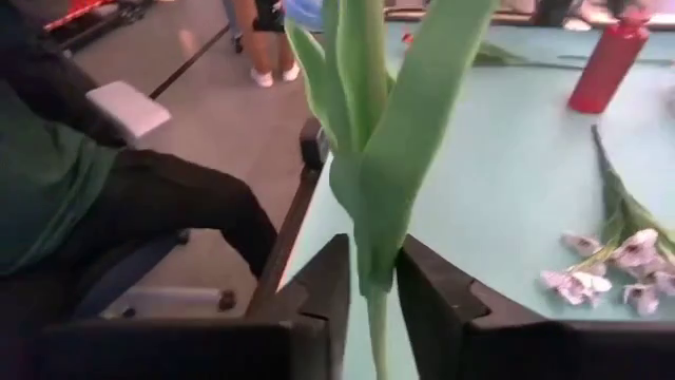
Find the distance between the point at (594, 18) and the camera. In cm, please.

Approximately 66.2 cm.

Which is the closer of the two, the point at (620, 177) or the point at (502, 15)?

The point at (620, 177).

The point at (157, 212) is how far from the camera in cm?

Approximately 73.2 cm.

